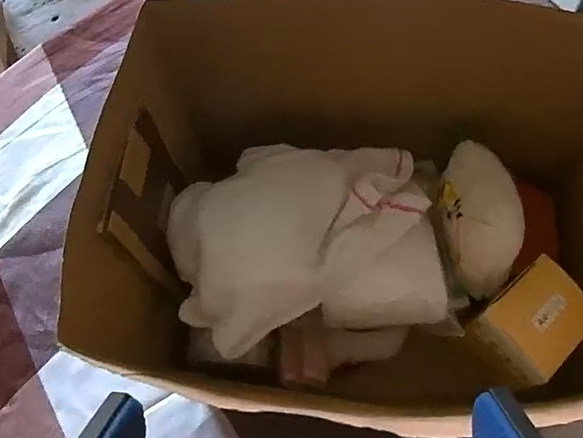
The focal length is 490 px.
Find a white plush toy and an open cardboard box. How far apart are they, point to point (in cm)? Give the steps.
White plush toy: at (489, 218), depth ~ 20.4 cm
Open cardboard box: at (323, 67), depth ~ 20.0 cm
Difference across the image ~ 9.8 cm
Depth difference = 20.4 - 20.0 = 0.4 cm
Total distance = sqrt(difference across the image**2 + depth difference**2) = sqrt(9.8**2 + 0.4**2) = 9.8 cm
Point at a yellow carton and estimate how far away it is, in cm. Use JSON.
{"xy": [536, 321], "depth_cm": 20.5}
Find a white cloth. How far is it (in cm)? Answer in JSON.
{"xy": [315, 241], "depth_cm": 20.4}
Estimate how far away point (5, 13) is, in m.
0.832
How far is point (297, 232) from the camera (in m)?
0.202
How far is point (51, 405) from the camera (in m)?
0.285
